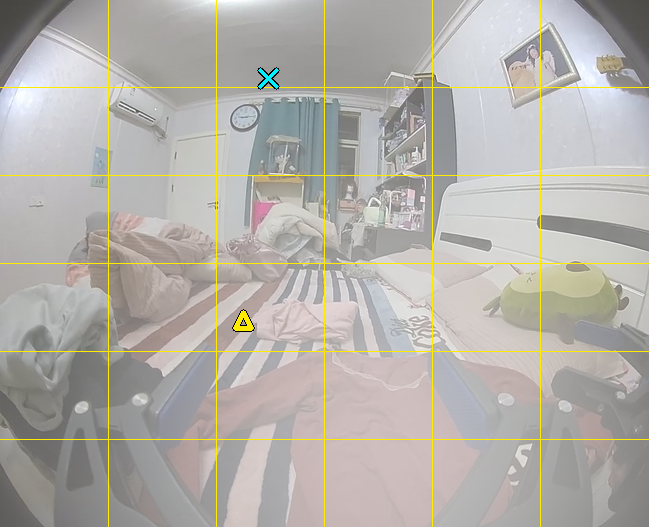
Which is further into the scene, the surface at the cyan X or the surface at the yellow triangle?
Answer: the surface at the cyan X
